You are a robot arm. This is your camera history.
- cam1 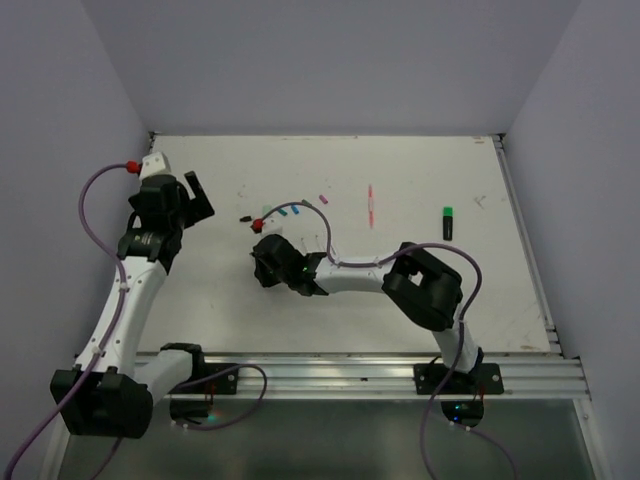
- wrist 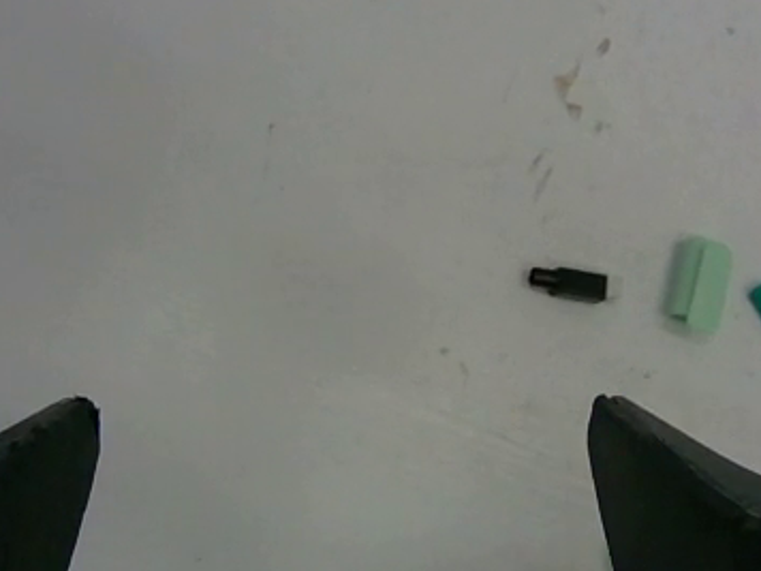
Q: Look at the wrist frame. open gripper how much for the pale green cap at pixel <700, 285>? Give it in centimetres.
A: 2.6 cm.
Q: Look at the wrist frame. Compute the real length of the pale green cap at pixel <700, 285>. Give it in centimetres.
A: 4.4 cm.
